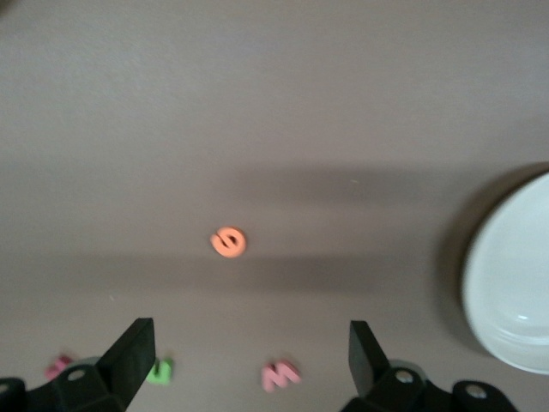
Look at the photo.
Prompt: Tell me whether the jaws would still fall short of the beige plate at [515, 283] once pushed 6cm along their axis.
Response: Yes.

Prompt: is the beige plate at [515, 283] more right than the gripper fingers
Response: Yes.

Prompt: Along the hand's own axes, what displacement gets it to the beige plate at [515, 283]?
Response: Right 23.0cm, then down 2.6cm, then forward 13.2cm.

